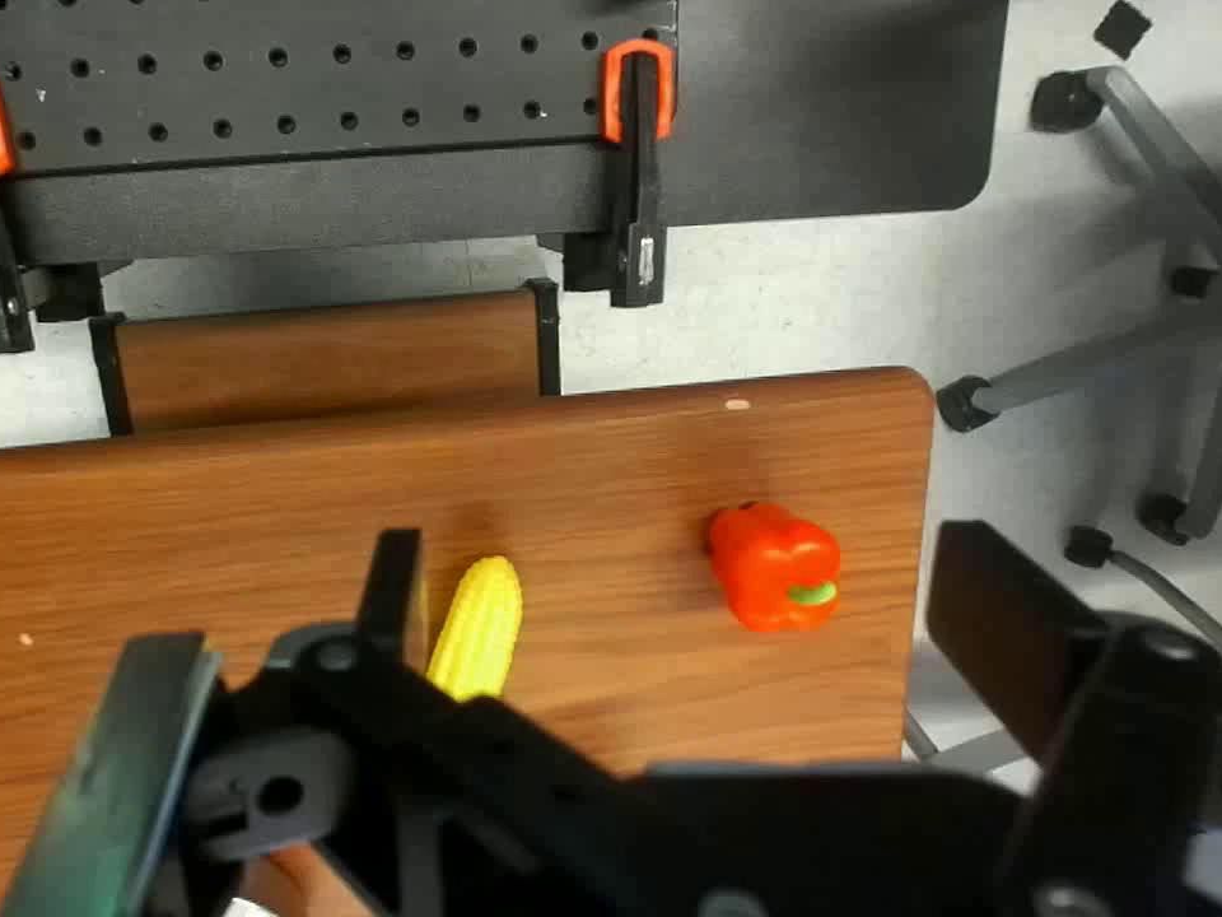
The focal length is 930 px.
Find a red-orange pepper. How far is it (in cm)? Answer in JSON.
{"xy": [775, 566], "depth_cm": 38.2}
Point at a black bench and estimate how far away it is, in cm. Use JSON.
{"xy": [831, 101], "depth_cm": 43.8}
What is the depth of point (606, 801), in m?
0.083
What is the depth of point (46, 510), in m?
0.375
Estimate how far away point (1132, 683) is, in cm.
10.7
